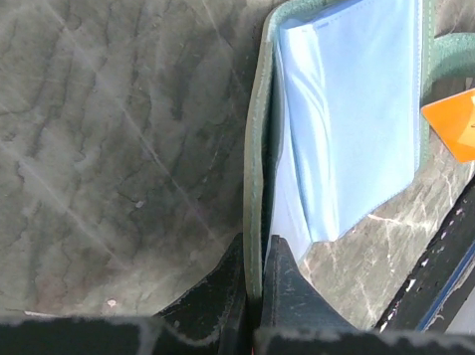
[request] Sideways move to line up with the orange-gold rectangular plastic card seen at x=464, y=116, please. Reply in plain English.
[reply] Measured left/right from the fingertips, the orange-gold rectangular plastic card seen at x=464, y=116 sits 9.2 cm right.
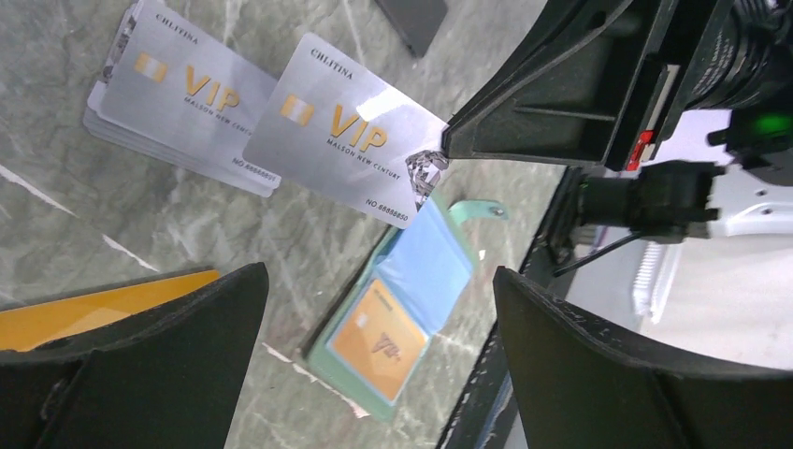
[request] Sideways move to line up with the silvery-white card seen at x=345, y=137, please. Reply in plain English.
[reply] Measured left/right from the fingertips, the silvery-white card seen at x=345, y=137 sits 1.4 cm left.
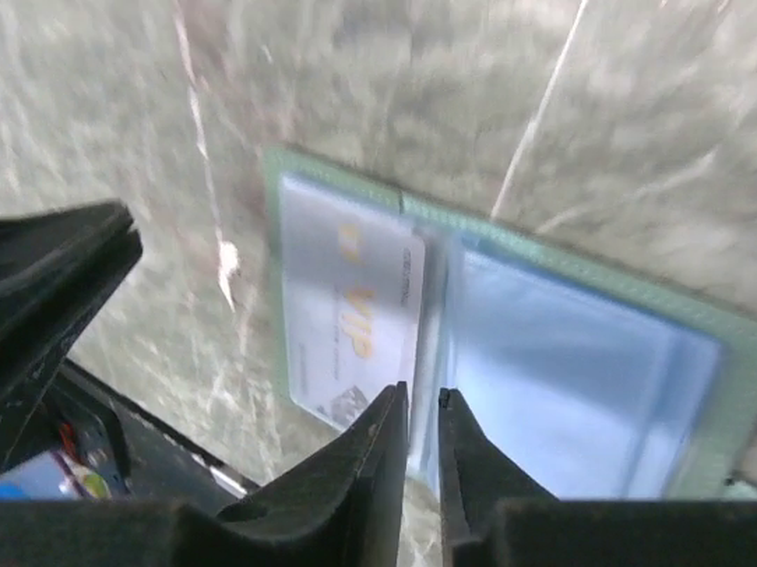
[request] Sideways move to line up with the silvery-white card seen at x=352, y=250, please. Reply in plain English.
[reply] Measured left/right from the fingertips, the silvery-white card seen at x=352, y=250 sits 2.3 cm left.
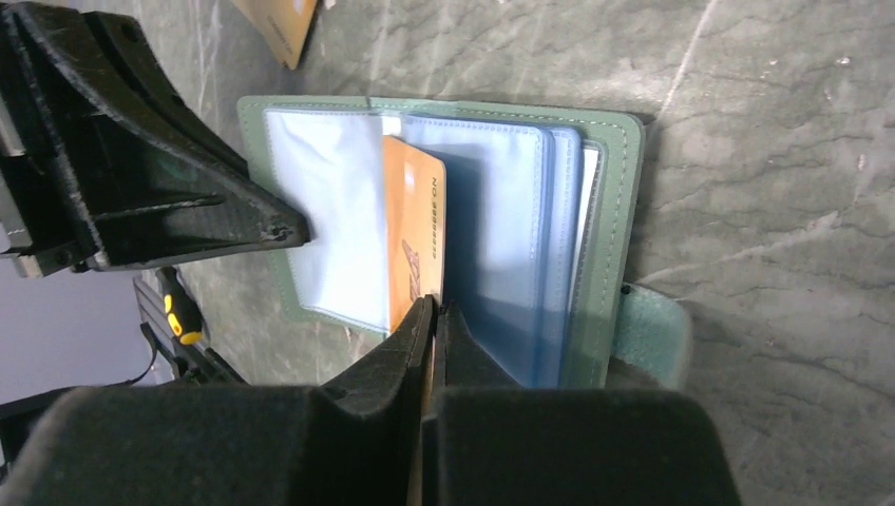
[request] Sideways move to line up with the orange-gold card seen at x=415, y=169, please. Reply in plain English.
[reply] Measured left/right from the fingertips, the orange-gold card seen at x=415, y=169 sits 0.7 cm left.
